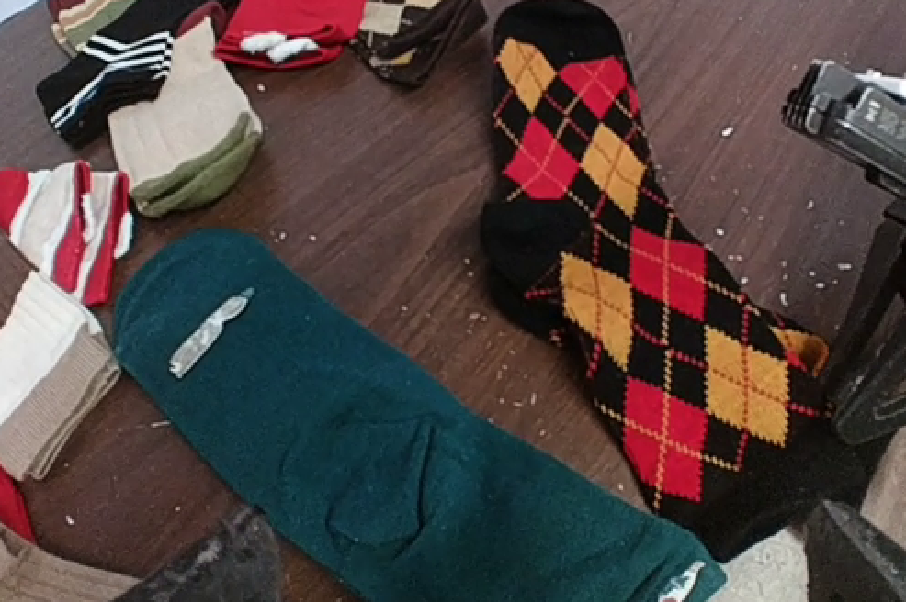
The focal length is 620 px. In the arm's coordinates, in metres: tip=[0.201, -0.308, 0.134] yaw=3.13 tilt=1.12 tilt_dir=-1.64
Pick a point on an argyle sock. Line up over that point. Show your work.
Argyle sock: pixel (701, 380)
Spot straight below the gripper: (510, 600)
Error right in the picture ≈ 0.073 m
Error up in the picture ≈ 0.084 m
Picture right, in the arm's axes = (cos(yaw), sin(yaw)) = (cos(3.13), sin(3.13)) = (-1.000, 0.012)
Picture up, in the arm's axes = (-sin(yaw), cos(yaw)) = (-0.012, -1.000)
Move = error right · picture right + error up · picture up = 0.073 · (-1.000, 0.012) + 0.084 · (-0.012, -1.000) = (-0.074, -0.083) m
New position = tip + move = (0.201, -0.308) + (-0.074, -0.083) = (0.127, -0.391) m
Length of the move = √((-0.074)² + (-0.083)²) = 0.111 m
Already lined up (within 0.02 m)? 0.111 ≥ 0.02, so no
